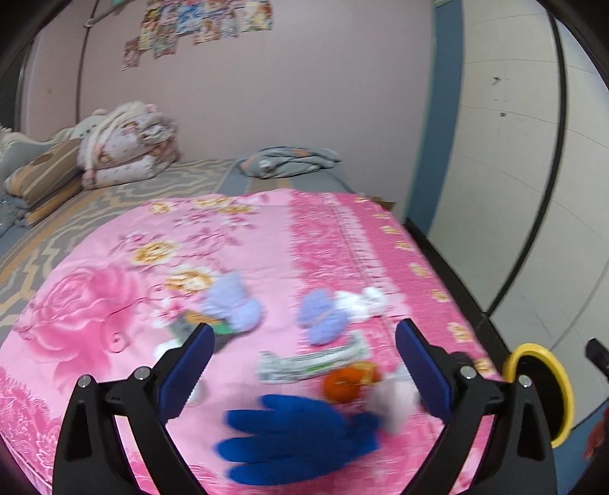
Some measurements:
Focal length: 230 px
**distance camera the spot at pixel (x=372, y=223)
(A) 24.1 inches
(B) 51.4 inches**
(A)

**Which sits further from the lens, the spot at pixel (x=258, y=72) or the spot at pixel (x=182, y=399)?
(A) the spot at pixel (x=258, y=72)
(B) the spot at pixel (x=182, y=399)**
(A)

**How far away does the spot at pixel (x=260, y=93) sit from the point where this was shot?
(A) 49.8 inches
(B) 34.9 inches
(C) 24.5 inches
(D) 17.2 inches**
(A)

